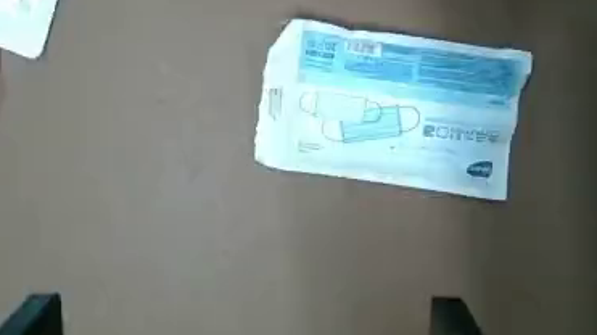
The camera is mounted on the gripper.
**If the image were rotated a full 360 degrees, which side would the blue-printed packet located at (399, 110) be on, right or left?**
right

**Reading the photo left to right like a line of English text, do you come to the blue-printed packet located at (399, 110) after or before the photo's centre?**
after

